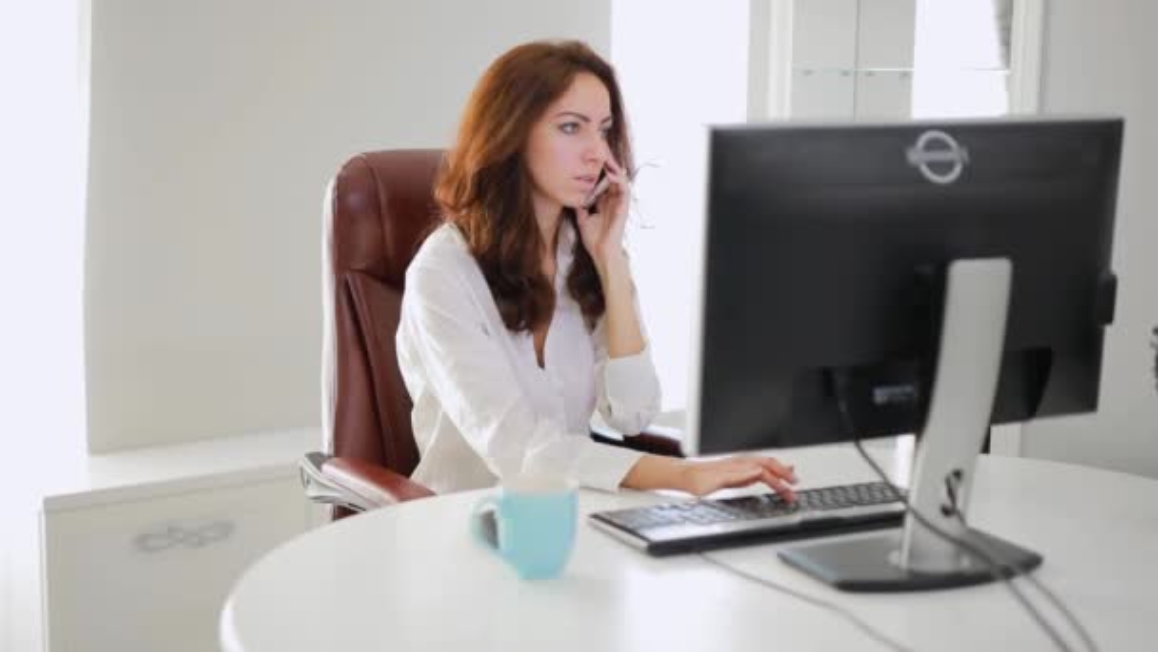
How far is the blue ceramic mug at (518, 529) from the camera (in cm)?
151.5
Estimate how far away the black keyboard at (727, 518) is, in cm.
170.6
